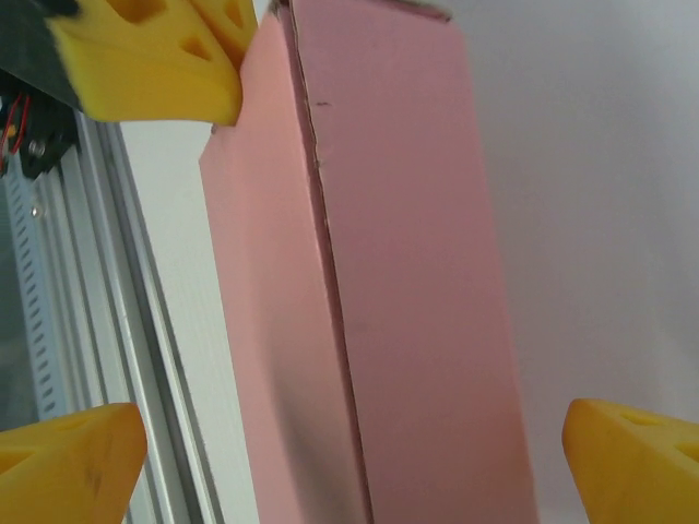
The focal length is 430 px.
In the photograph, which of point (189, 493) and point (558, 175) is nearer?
point (558, 175)

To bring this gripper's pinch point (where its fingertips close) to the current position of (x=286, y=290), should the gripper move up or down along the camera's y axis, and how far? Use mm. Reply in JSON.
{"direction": "up", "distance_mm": 29}

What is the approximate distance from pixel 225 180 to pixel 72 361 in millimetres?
256

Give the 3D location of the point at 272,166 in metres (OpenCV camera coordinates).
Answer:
(-0.017, -0.021, 0.093)

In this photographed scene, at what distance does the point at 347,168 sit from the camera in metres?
0.082

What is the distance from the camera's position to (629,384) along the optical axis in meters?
0.132

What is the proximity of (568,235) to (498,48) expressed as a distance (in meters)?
0.077

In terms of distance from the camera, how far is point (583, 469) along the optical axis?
0.088m

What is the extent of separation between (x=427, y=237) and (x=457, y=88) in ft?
0.112

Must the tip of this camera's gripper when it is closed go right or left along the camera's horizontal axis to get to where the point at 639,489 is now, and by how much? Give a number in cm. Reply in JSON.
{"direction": "right", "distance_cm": 4.8}

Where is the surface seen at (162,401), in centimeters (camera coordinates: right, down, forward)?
(-11.2, 8.3, 25.0)

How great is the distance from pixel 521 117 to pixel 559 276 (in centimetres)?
6.0

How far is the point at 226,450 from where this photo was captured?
21.8cm

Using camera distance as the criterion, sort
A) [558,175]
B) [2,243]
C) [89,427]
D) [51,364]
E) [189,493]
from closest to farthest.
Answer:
1. [89,427]
2. [558,175]
3. [189,493]
4. [51,364]
5. [2,243]

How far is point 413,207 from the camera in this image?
0.086m

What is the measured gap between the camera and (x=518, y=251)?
15.3cm

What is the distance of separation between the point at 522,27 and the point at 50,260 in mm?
354

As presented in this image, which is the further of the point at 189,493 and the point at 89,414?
the point at 189,493

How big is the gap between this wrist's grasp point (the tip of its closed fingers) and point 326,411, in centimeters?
1.2

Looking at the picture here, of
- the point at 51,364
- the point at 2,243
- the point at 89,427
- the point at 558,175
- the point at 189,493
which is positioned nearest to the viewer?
the point at 89,427

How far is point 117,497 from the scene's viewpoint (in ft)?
0.280

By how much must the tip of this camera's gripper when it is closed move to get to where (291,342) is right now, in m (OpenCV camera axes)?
(-0.015, -0.017, 0.002)

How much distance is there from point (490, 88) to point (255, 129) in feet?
0.346

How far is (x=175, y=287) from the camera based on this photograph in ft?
0.823

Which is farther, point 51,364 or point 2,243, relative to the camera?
point 2,243

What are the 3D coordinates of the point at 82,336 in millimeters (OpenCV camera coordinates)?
(-188, 53, 296)

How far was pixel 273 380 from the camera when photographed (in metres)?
0.110
